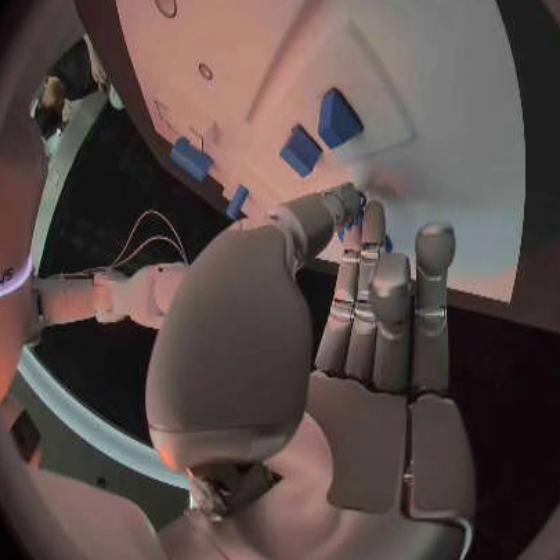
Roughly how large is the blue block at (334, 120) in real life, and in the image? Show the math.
Actual size ≈ 1.8 cm
Edge pixels: (322, 104), (349, 139)
Size in the image = √((349 − 322)² + (139 − 104)²) = 44 px
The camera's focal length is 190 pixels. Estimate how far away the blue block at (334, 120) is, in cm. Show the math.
Distance = focal length × actual size / size in the image = 190 × 1.8 / 44 = 7.8 cm
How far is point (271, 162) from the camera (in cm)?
16.3
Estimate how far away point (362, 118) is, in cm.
7.8
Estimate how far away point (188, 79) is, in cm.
10.4
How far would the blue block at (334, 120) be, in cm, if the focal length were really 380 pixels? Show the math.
Distance = focal length × actual size / size in the image = 380 × 1.8 / 44 = 15.5 cm
